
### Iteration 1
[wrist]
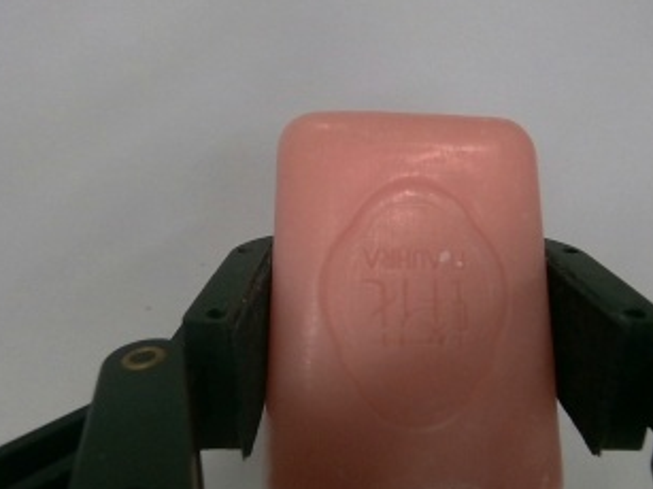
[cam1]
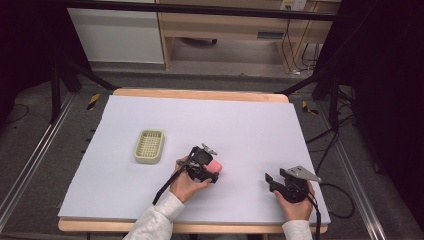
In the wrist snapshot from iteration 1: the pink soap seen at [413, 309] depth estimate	7 cm
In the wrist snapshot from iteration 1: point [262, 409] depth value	8 cm

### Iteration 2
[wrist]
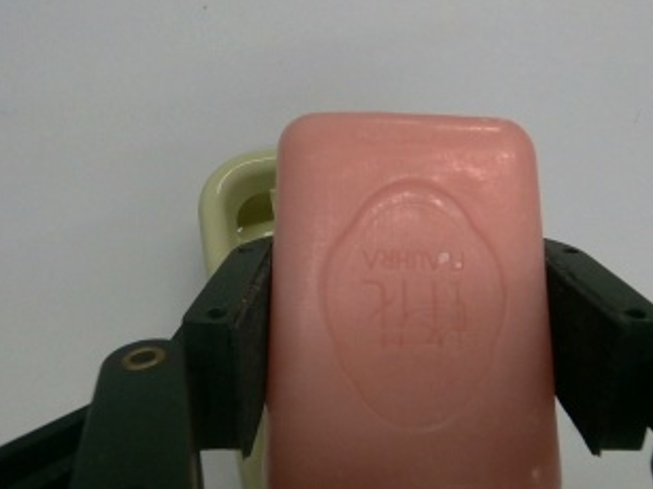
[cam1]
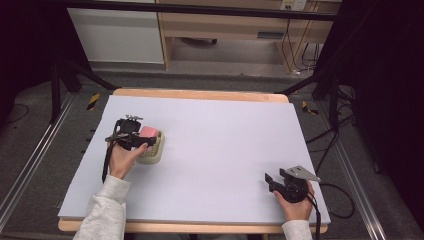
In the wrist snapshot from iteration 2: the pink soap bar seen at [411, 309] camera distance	7 cm
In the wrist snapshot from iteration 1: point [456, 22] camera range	15 cm
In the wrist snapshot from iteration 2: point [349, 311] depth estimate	7 cm
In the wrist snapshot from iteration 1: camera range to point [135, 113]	14 cm
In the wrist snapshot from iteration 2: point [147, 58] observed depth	21 cm
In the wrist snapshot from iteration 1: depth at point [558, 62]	15 cm
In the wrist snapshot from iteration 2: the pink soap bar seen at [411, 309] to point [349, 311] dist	1 cm
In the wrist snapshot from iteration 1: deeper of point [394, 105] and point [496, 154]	Point [394, 105]
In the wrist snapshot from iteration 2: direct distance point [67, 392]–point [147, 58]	14 cm
